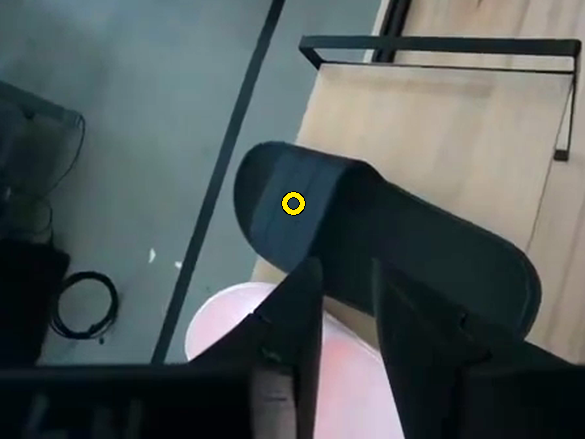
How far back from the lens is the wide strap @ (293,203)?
30.2 cm

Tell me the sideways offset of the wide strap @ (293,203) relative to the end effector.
2.2 cm to the left

